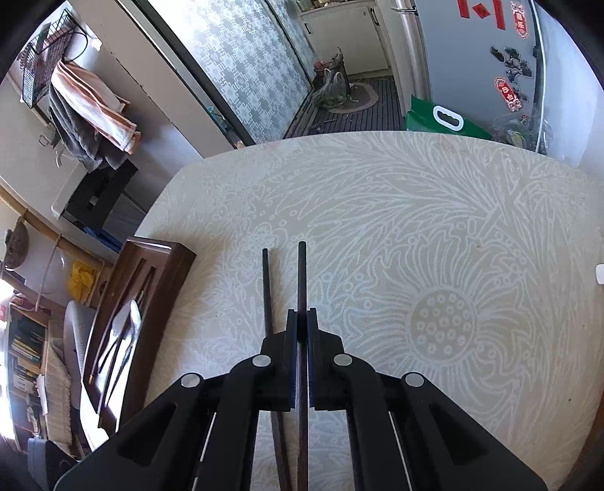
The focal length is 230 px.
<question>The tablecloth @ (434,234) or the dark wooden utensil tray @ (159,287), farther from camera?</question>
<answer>The dark wooden utensil tray</answer>
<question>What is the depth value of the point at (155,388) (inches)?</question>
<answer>7.2 in</answer>
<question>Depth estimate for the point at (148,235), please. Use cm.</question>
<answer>33.5 cm</answer>
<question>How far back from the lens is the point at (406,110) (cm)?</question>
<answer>90.5 cm</answer>
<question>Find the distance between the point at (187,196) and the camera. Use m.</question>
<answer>0.331 m</answer>
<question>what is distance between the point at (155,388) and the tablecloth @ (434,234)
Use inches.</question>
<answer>12.0 in</answer>
